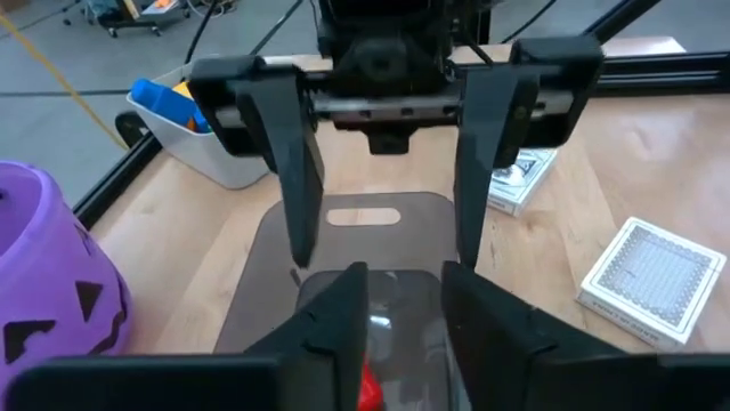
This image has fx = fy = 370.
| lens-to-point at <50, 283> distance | 22 cm |
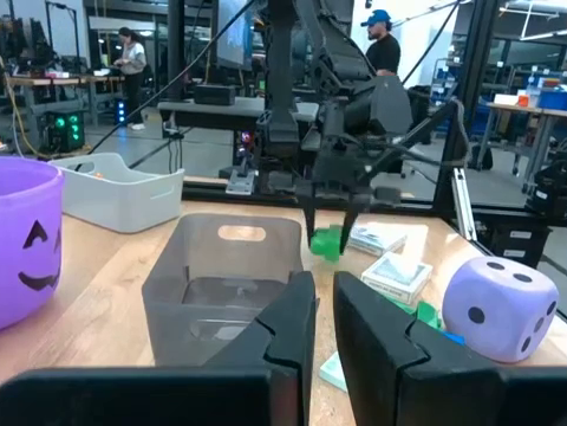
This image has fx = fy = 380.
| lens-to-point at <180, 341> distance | 29 cm |
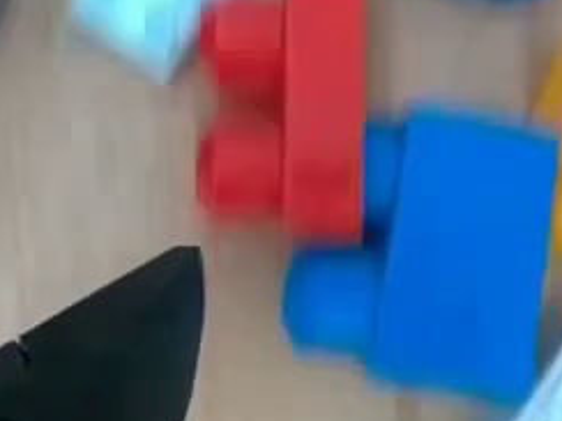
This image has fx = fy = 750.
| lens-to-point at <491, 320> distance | 18 cm |
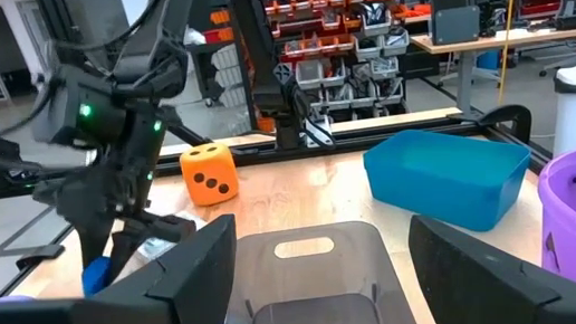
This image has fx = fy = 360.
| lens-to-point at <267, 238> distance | 34 cm |
